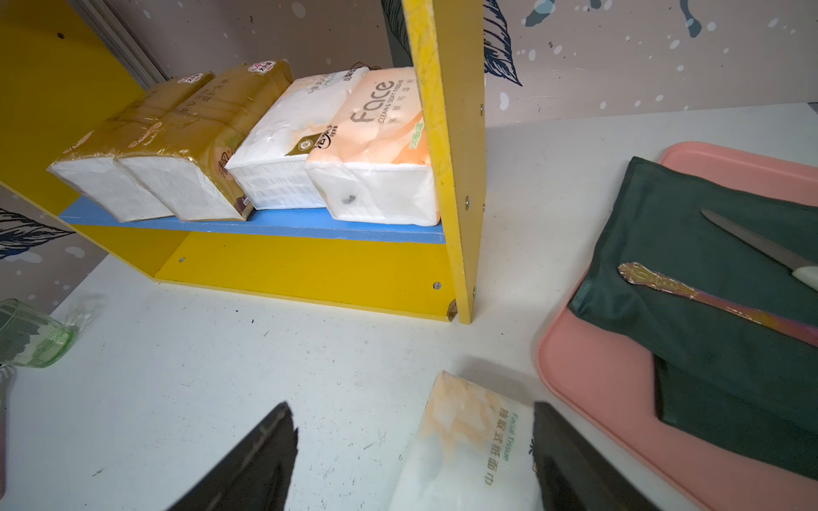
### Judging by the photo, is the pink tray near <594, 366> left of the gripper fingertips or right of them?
right

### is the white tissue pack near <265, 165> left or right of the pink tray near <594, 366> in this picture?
left

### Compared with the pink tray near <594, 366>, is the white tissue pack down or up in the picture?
up

